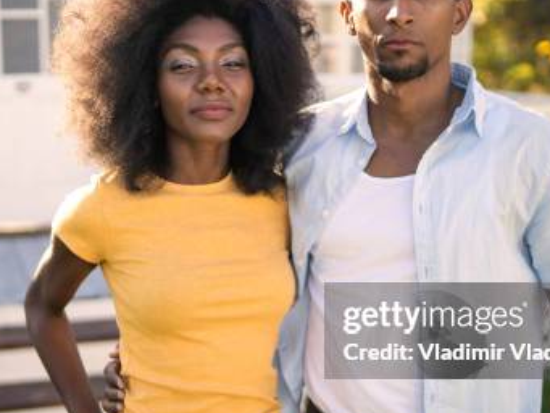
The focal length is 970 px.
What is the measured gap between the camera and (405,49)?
1.89 m

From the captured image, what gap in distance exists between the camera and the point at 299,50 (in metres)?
2.16

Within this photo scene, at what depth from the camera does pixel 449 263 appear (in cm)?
183

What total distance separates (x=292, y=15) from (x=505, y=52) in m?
15.1

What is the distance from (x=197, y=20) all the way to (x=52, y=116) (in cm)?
488

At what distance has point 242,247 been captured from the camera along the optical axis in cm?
196

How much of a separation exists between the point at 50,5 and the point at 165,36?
489 cm

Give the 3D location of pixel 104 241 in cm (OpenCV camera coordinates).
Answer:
(-34, 7, 194)

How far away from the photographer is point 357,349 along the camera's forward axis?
1.93m

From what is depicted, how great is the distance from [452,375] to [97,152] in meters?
0.87

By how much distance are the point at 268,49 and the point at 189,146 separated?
0.27m

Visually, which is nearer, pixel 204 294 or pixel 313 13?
pixel 204 294

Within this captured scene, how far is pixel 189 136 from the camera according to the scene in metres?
1.97

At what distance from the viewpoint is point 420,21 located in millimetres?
1875

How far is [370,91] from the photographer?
2.01m

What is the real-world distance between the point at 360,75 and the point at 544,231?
5549 mm

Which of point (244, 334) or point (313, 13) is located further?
point (313, 13)

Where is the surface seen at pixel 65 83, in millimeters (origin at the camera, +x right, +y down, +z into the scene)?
(-476, -280, 2184)

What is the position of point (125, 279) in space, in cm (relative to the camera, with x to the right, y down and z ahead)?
(-30, 15, 192)

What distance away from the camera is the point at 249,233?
198 centimetres
